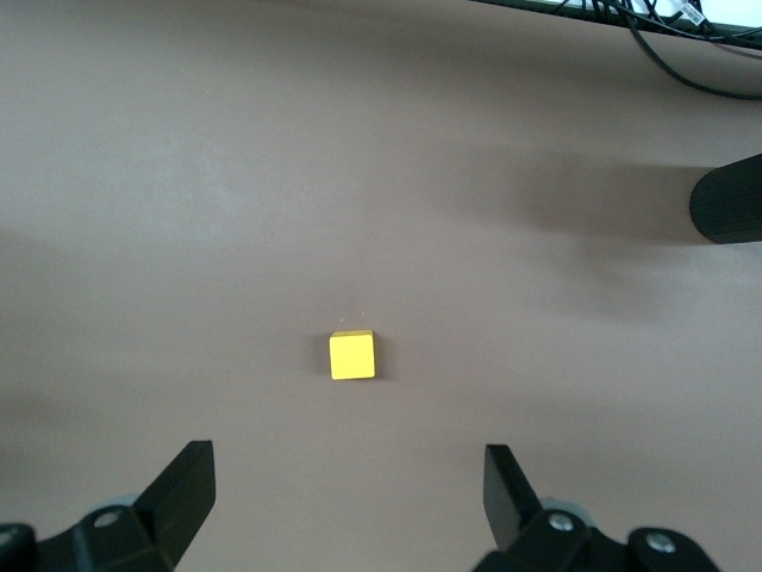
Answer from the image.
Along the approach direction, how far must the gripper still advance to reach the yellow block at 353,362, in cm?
~35.7 centimetres.

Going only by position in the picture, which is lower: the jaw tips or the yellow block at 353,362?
The jaw tips.

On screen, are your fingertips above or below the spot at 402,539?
Above.

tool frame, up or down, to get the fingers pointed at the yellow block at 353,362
Down.

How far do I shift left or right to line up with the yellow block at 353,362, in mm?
Left by 21 millimetres.

